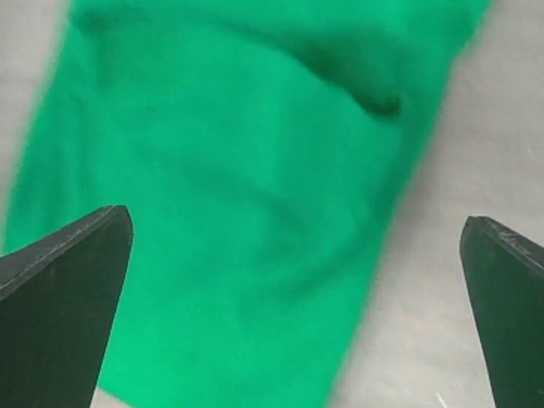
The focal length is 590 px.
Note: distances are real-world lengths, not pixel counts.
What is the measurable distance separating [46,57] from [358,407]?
0.866 feet

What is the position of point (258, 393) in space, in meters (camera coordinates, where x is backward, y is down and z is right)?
(-0.278, 0.087, -0.006)

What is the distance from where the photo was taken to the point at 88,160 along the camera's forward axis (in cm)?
31.6

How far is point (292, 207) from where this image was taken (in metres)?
0.268

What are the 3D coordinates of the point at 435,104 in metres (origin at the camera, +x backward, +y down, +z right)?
(-0.255, -0.044, 0.073)

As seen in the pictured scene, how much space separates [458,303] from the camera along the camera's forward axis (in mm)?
279

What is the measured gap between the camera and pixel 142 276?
0.301 m

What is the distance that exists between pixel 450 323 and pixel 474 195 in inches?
2.47

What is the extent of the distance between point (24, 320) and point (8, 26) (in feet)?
1.022

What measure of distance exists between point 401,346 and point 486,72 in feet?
0.456

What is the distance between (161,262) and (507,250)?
0.685 feet

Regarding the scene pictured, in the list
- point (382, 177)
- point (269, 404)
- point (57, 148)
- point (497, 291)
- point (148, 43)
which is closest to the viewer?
point (497, 291)

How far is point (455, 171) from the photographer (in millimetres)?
274

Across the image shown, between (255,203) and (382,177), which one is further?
(255,203)

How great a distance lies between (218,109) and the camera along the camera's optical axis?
28.3 cm

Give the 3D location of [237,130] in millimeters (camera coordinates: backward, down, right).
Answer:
(-278, -35, -16)

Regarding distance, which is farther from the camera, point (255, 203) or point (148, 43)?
point (148, 43)

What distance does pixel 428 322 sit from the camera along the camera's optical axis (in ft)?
0.934

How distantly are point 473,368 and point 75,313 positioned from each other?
217 mm

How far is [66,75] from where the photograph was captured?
1.086 ft

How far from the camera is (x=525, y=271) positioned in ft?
0.349

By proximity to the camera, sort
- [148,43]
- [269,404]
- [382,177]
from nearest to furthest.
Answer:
[382,177] → [269,404] → [148,43]

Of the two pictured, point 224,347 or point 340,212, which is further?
point 224,347
